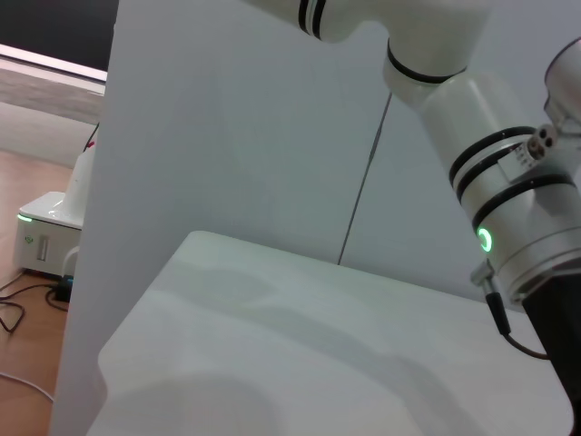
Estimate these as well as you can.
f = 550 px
distance from camera to the spot at (167, 422)?
Answer: ~14.6 inches
How much farther away does the spot at (47, 293) sit than the spot at (297, 146)?
Answer: ~49.7 inches
i need the depth for the spot at (11, 123)
Answer: ~152.4 inches
From where this photo was taken, how far away is the spot at (448, 44)?
Answer: ~15.8 inches
From this vantage point, how far off is the spot at (231, 43)?
Answer: ~28.6 inches
The spot at (48, 118) from the spot at (448, 44), distance?
Answer: ~172.7 inches
How much distance separates the camera from the spot at (48, 118)?
Answer: ~167.3 inches
